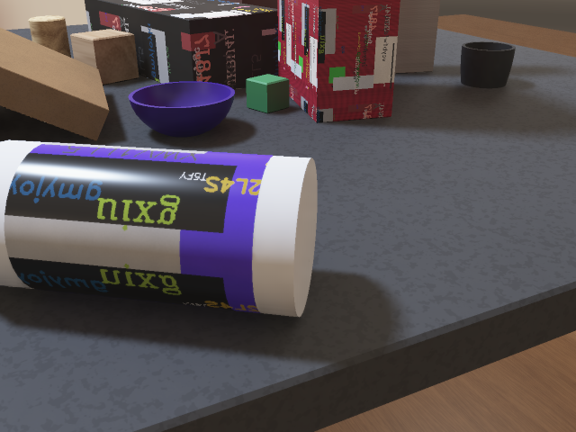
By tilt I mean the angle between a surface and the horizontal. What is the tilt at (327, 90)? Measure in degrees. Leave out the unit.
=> 90
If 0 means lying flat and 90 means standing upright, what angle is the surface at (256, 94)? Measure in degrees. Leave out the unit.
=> 90
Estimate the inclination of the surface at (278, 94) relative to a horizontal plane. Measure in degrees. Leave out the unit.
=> 90
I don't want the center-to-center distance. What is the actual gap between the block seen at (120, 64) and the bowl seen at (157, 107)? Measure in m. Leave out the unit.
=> 0.139
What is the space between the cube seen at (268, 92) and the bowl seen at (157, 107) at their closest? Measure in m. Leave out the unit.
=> 0.035
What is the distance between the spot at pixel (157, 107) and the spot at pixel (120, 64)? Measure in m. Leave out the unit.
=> 0.216
